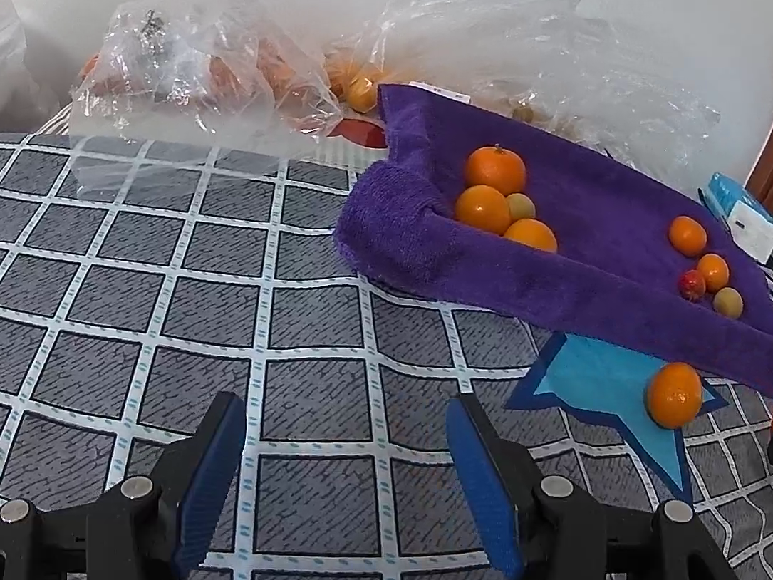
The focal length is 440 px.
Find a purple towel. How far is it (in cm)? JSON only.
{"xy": [608, 285], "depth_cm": 18.9}
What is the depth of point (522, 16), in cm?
35.5
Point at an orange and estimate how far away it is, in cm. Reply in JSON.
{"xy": [481, 208], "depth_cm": 22.4}
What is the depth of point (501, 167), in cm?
25.7
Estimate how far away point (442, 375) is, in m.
0.174
